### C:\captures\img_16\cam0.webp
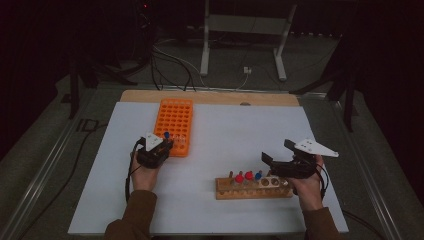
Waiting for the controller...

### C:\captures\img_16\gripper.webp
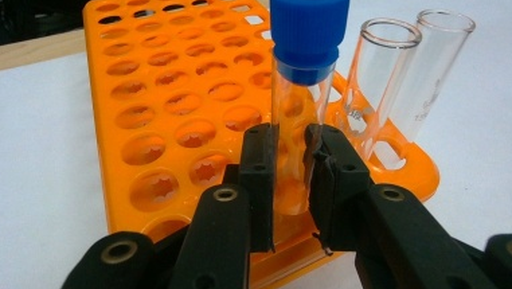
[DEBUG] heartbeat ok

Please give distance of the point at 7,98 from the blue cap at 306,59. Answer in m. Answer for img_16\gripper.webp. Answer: 0.267 m.
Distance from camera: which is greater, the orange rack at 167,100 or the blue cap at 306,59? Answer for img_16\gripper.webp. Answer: The orange rack.
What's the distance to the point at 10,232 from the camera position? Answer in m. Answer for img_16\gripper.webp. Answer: 0.153 m.
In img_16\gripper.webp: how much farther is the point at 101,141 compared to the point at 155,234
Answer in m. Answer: 0.029 m.
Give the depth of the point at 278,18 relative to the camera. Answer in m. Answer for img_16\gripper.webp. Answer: 0.047 m.
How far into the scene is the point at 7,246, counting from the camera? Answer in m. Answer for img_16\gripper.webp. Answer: 0.148 m.
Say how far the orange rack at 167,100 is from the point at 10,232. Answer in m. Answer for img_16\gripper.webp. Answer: 0.106 m.
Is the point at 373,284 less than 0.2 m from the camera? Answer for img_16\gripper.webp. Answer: Yep.
